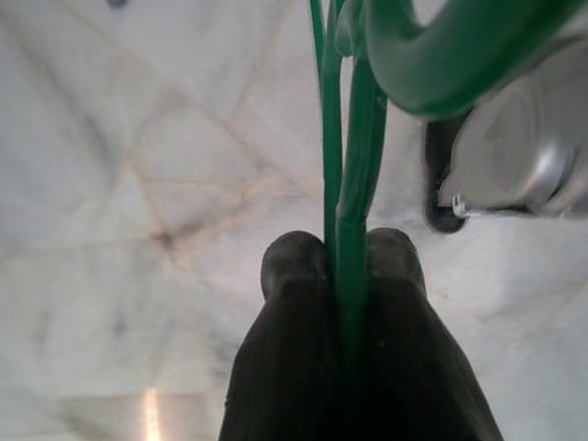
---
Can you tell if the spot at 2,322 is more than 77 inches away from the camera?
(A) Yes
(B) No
(B)
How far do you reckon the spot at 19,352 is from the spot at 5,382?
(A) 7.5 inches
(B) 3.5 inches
(B)
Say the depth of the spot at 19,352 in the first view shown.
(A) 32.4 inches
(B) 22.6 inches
(A)
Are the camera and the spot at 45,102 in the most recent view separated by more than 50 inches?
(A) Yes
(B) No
(B)
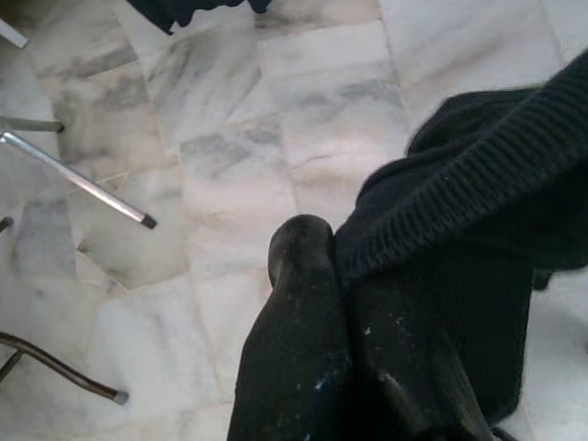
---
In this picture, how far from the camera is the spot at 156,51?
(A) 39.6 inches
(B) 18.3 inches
(A)
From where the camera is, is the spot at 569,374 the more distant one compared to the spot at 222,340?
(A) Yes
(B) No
(B)
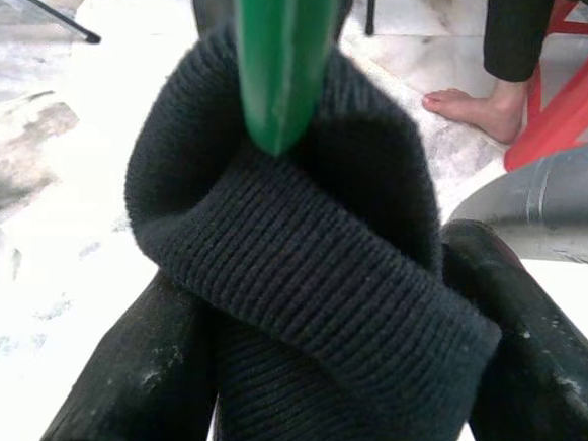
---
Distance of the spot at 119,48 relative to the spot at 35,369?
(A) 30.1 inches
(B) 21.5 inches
(A)
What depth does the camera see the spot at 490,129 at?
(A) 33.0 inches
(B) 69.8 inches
(A)
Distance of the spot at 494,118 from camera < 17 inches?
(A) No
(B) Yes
(A)
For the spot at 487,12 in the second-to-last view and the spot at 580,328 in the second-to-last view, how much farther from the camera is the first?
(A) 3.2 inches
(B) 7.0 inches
(B)
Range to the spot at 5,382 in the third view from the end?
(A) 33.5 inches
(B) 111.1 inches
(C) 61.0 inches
(A)
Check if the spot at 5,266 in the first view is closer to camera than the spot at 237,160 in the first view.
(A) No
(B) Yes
(A)
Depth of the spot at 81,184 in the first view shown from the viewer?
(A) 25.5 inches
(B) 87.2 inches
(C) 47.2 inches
(A)
